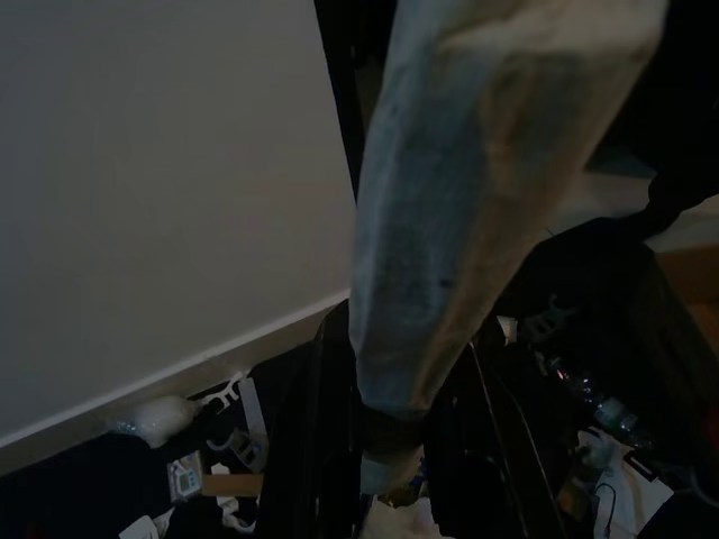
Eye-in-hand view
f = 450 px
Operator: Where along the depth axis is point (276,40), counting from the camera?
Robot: Estimated at 43.8 cm.
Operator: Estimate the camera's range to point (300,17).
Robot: That's 43.2 cm.
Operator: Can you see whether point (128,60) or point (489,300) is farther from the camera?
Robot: The more distant is point (128,60).
